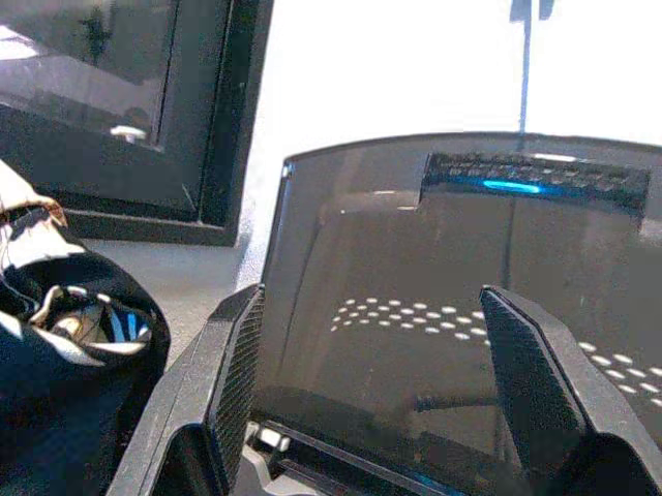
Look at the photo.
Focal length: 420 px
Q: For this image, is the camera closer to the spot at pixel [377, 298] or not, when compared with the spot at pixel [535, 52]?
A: Yes.
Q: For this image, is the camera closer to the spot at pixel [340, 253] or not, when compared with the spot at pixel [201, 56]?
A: Yes.
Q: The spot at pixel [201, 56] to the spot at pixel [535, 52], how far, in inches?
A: Close to 22.8 inches.
